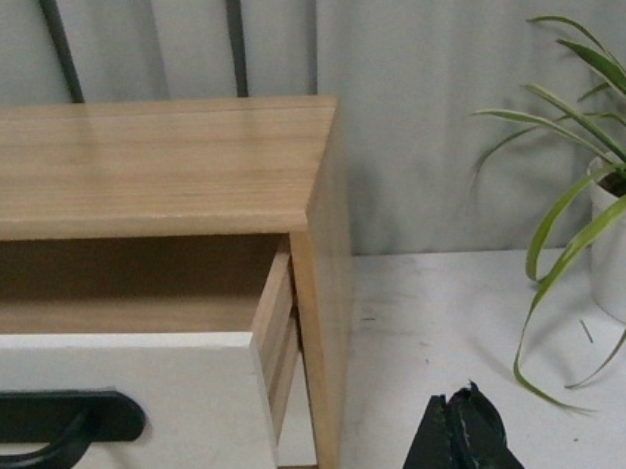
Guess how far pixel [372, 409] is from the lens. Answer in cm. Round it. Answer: 48 cm
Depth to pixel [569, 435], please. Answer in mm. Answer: 425 mm
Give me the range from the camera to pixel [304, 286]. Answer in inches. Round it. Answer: 13 in
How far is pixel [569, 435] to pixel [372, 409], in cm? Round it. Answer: 16 cm
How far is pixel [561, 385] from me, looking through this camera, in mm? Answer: 475 mm
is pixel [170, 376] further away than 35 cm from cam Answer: nope
